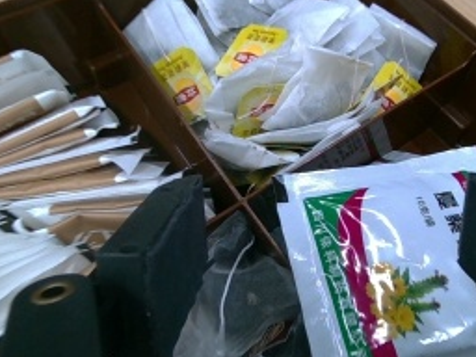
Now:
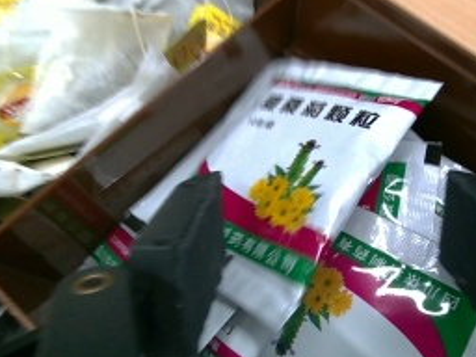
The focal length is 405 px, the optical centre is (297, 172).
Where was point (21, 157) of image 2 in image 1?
[265, 144]
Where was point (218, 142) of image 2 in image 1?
[384, 164]
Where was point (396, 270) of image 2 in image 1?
out of view
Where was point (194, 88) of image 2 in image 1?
[386, 121]
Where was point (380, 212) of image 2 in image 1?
out of view
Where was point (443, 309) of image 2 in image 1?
out of view
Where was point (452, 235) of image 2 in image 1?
on the gripper
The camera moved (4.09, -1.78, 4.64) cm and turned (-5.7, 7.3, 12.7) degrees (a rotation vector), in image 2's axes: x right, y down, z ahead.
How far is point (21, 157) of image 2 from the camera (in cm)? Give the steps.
In image 1: (265, 144)
Lens distortion: small
Corrected for the turn = (265, 144) rotated by (5.7, -7.3, -12.7) degrees = (202, 116)
Disparity in x = 202 − 21 = 181 px
Pixels from centre = 202 − 297 = -95 px
Depth = (focal length × move right − pixels from centre × move ahead) ÷ disparity = (405 × 4.09 − (-95) × 4.64) ÷ 181 = (1656.45 − (-440.8)) ÷ 181 = 2097.25 ÷ 181 = 11.6 cm
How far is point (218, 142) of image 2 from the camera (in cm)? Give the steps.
In image 1: (384, 164)
Lens distortion: small
Corrected for the turn = (384, 164) rotated by (5.7, -7.3, -12.7) degrees = (324, 111)
Disparity in x = 324 − 218 = 106 px
Pixels from centre = 324 − 297 = 27 px
Depth = (focal length × move right − pixels from centre × move ahead) ÷ disparity = (405 × 4.09 − 27 × 4.64) ÷ 106 = (1656.45 − 125.28) ÷ 106 = 1531.17 ÷ 106 = 14.4 cm
